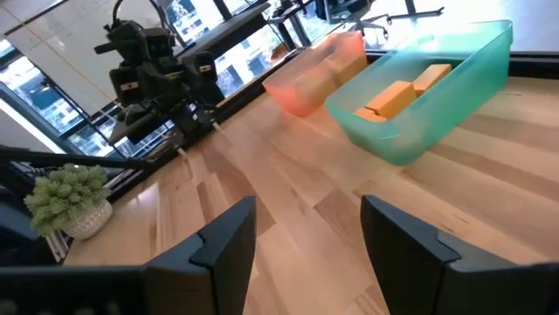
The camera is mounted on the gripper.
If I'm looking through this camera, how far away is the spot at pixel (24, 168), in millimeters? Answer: Close to 608 mm.
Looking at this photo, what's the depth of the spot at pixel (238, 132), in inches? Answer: 24.9 in, roughly.
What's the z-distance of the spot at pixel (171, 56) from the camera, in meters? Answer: Around 0.546 m.
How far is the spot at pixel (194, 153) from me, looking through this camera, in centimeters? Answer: 67.2 cm.
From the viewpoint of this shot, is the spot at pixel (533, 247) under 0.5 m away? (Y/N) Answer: Y
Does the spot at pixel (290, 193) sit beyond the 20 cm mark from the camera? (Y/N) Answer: Y
